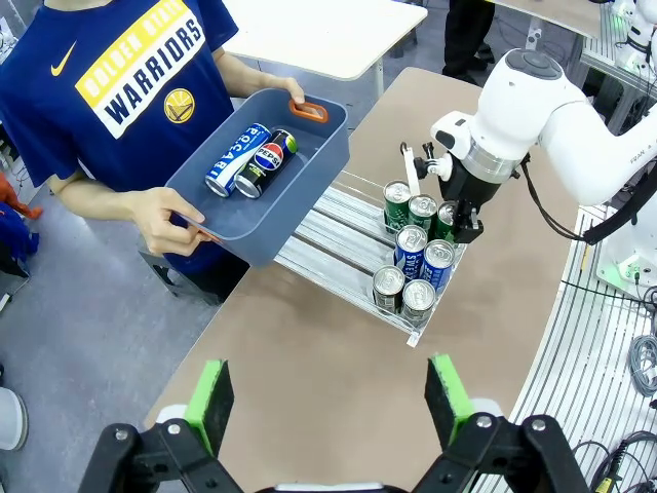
What's the distance from my viewpoint to the blue can @ x=235, y=160 in meters?

0.576 metres

Guess how far the dispenser lanes @ x=330, y=221 is from the lens. [meters]

0.795 metres

Tell me how far into the scene the black can @ x=264, y=162 sits, measured from the camera. [meters]

0.567 metres

